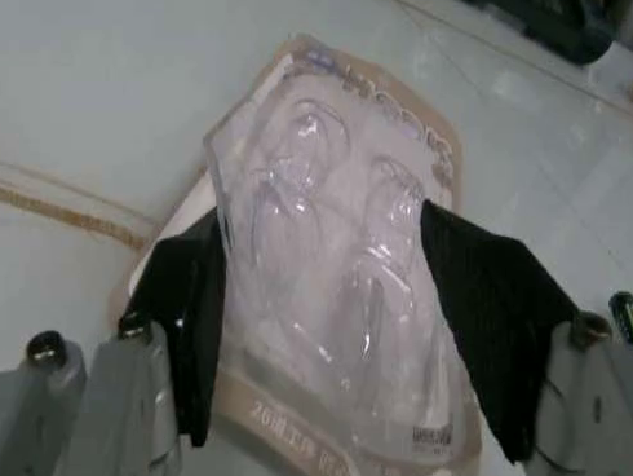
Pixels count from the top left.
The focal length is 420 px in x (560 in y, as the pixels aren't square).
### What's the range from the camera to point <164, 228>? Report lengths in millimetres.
around 136 mm

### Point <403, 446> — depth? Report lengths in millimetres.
around 134 mm

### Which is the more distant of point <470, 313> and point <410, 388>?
point <410, 388>

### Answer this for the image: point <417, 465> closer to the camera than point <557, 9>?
yes

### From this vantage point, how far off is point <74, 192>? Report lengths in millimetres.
around 135 mm

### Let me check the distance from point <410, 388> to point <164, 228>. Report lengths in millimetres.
around 92 mm

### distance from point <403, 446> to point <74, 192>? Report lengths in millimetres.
around 125 mm

